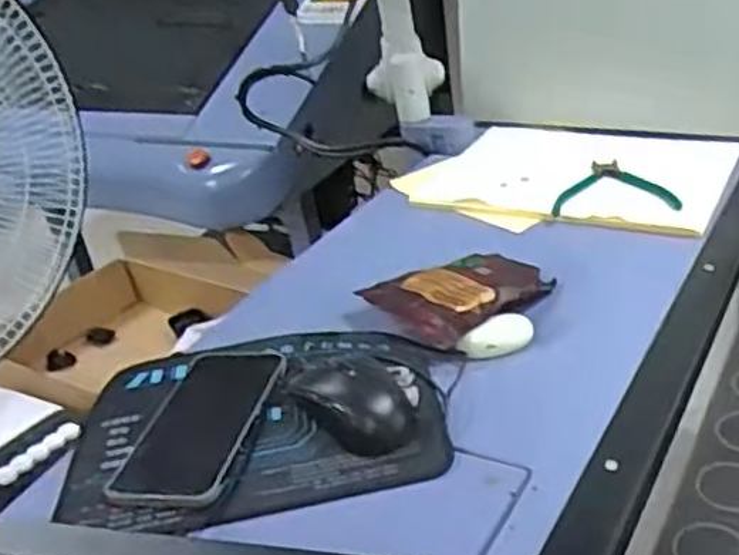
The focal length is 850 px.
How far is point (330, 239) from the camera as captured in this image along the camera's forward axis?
2.875 feet

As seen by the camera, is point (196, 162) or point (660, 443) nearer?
point (660, 443)

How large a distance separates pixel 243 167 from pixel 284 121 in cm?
11.9

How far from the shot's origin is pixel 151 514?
550 millimetres

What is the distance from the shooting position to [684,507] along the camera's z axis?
18.91 inches

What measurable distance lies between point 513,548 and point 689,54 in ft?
2.339

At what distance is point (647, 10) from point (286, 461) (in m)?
0.709

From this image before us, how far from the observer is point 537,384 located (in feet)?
2.031

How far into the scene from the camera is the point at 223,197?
166.9 cm

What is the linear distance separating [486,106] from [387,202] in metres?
0.244

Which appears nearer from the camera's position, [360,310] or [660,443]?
[660,443]

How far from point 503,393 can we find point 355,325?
0.606 feet

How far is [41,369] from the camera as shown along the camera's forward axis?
1282 millimetres

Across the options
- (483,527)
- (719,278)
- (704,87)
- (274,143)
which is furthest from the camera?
(274,143)

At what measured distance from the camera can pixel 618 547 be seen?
46.3cm

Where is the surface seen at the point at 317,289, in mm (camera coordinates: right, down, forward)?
(-47, 11, 799)

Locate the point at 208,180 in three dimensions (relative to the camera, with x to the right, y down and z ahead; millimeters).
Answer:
(-305, -186, 1673)

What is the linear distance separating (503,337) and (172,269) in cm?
81.4

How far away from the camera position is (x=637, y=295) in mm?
709

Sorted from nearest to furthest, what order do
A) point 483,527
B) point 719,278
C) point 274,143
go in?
point 483,527, point 719,278, point 274,143

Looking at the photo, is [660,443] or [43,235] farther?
[43,235]

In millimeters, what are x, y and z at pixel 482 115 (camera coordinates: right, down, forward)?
(144, -205, 1072)

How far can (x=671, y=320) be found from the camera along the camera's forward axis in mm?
661
